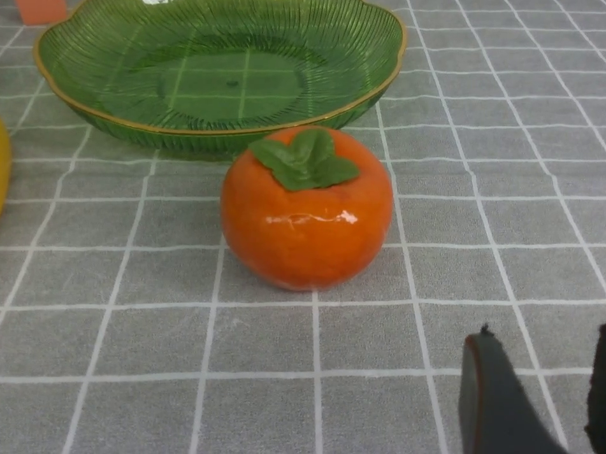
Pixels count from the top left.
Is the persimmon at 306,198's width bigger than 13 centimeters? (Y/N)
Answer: N
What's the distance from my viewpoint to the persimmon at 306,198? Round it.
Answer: The persimmon at 306,198 sits about 24 centimeters away.
